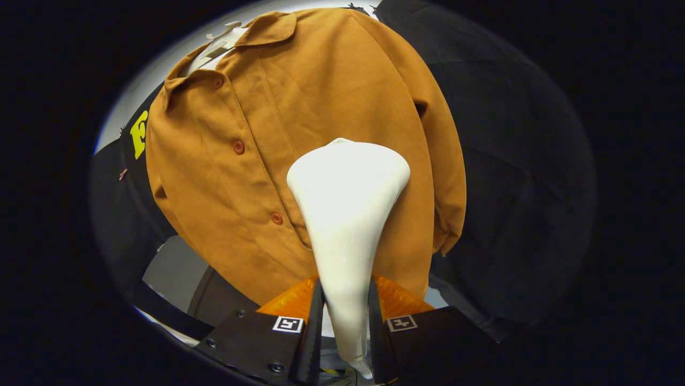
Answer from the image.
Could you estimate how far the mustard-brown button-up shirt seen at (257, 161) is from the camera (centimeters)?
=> 15.4 cm
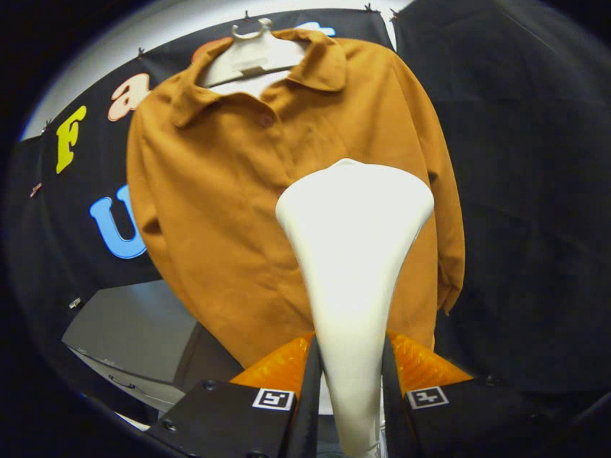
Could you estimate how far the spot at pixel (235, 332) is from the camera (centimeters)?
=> 30.4 cm
